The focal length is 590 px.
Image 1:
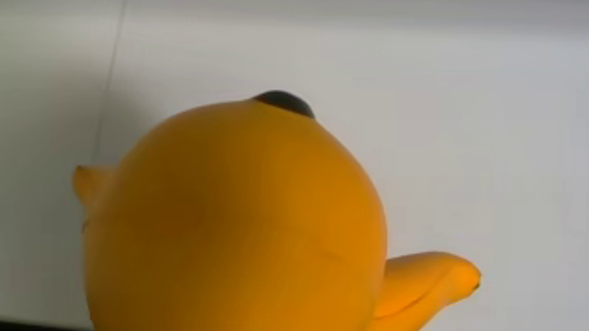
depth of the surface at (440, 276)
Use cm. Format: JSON {"result_cm": 14.3}
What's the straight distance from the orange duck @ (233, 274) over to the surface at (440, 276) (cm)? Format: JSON {"result_cm": 8.3}
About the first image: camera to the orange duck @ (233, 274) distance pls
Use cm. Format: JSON {"result_cm": 7.3}
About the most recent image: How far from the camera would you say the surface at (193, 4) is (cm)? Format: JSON {"result_cm": 26.0}
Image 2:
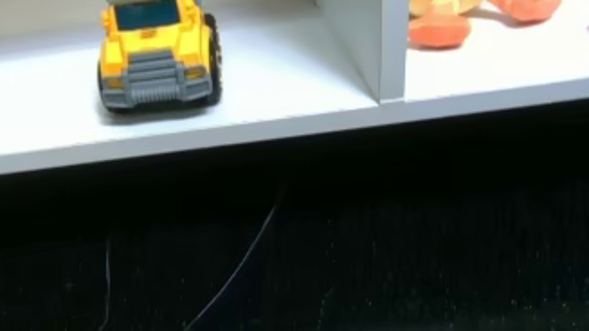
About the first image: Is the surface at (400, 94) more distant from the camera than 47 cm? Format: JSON {"result": false}
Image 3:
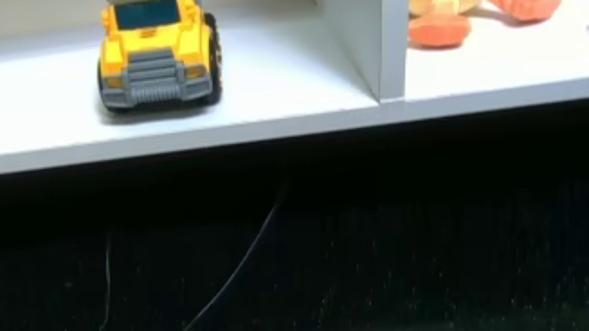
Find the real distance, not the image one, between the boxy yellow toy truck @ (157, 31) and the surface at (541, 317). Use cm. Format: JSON {"result_cm": 23.2}
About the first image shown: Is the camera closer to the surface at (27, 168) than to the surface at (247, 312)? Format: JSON {"result": false}
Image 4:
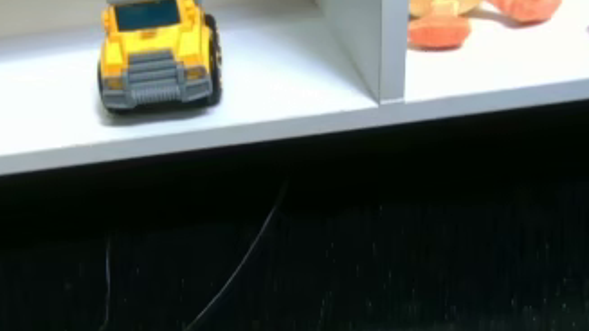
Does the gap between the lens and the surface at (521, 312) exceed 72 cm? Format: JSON {"result": false}
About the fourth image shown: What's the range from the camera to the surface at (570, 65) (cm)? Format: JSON {"result_cm": 32.2}
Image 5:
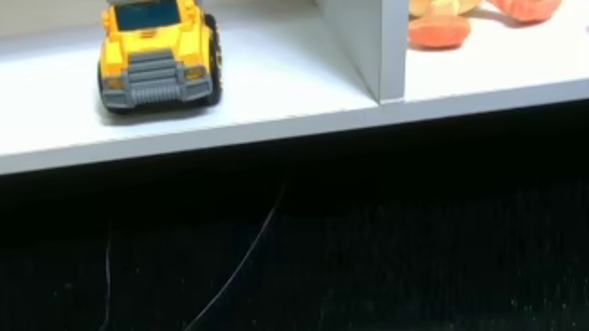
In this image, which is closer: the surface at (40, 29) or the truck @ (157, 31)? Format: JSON {"result": "truck @ (157, 31)"}
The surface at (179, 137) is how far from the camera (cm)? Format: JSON {"result_cm": 29.3}
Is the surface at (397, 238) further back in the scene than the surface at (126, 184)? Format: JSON {"result": false}
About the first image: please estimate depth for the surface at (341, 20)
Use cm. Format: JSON {"result_cm": 26.0}
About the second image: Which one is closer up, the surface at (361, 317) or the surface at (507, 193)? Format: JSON {"result": "surface at (361, 317)"}
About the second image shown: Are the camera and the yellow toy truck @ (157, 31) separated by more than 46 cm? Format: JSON {"result": false}
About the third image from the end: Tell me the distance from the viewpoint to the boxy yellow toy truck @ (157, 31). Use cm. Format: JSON {"result_cm": 28.1}
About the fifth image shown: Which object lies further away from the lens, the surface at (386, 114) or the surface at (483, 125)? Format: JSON {"result": "surface at (483, 125)"}
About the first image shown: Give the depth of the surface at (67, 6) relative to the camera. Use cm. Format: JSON {"result_cm": 25.5}
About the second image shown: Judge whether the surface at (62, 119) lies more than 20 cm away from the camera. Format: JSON {"result": true}
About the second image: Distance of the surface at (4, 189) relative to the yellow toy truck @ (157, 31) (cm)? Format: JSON {"result_cm": 22.7}
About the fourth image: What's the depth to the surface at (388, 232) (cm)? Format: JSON {"result_cm": 36.4}
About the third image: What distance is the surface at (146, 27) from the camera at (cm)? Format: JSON {"result_cm": 28.2}
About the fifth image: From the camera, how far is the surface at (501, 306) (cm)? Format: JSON {"result_cm": 31.0}
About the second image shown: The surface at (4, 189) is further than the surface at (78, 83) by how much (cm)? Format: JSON {"result_cm": 7.3}
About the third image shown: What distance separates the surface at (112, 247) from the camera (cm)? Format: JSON {"result_cm": 35.9}
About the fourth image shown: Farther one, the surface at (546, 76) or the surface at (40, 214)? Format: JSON {"result": "surface at (40, 214)"}
